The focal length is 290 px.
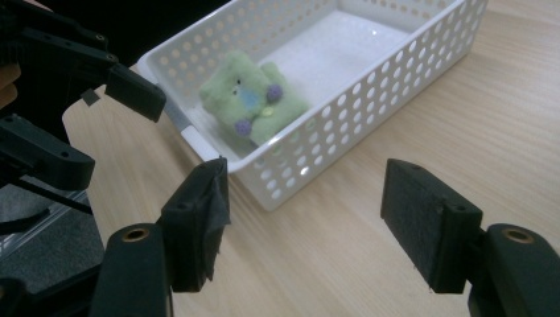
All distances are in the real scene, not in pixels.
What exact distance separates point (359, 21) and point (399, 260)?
0.986 ft

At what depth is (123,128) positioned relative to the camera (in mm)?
375

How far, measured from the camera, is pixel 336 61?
336 millimetres

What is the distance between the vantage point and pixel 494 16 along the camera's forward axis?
0.999 ft

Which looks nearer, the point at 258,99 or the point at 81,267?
the point at 258,99

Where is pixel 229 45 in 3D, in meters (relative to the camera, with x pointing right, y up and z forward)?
(-0.061, 0.139, 0.349)

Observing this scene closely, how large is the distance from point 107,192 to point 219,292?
18.7cm

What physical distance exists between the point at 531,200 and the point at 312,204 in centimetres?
15.4

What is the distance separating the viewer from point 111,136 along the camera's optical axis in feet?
1.22

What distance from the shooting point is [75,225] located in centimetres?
120.3

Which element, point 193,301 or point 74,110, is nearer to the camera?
point 193,301

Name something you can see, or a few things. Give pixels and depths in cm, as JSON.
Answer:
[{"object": "white perforated plastic basket", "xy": [369, 99], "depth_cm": 22.5}]

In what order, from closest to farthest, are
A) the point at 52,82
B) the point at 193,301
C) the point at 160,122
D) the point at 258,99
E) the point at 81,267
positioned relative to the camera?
the point at 52,82 → the point at 193,301 → the point at 258,99 → the point at 160,122 → the point at 81,267

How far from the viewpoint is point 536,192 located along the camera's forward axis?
20.0cm

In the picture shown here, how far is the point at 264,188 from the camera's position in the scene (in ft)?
0.71

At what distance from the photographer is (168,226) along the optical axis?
0.07 meters

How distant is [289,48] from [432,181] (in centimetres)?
33.4

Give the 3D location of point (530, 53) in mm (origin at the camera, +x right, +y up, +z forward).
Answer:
(235, 99, 266)
